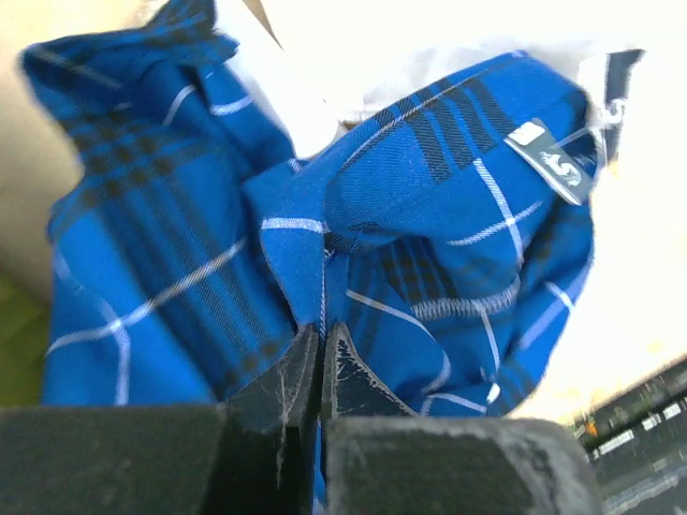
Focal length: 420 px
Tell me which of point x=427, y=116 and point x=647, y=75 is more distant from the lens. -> point x=647, y=75
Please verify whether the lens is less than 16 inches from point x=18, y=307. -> yes
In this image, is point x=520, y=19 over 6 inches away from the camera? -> yes
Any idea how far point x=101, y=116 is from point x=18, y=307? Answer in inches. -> about 5.5 inches
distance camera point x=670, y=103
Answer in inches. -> about 8.9 inches
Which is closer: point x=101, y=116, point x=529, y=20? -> point x=101, y=116
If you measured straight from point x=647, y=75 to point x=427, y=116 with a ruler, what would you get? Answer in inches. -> about 6.1 inches
